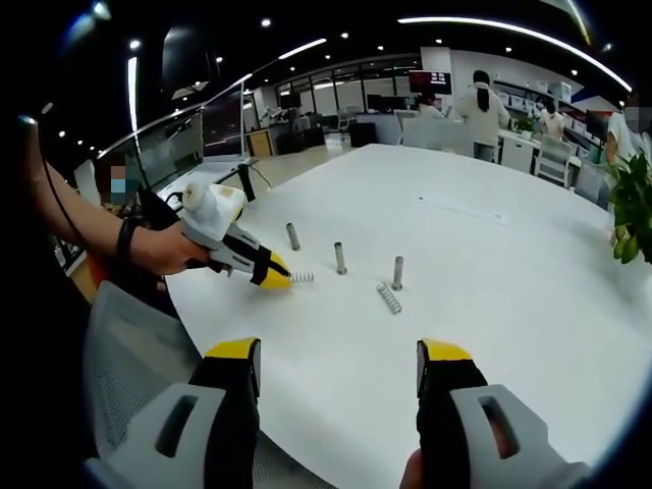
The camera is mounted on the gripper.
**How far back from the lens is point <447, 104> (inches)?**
91.3 in

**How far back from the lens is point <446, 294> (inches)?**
11.3 in

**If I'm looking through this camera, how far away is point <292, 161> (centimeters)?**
403.2 cm

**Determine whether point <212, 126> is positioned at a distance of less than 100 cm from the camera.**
yes

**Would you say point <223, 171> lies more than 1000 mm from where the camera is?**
no

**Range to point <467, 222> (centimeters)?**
42.2 cm

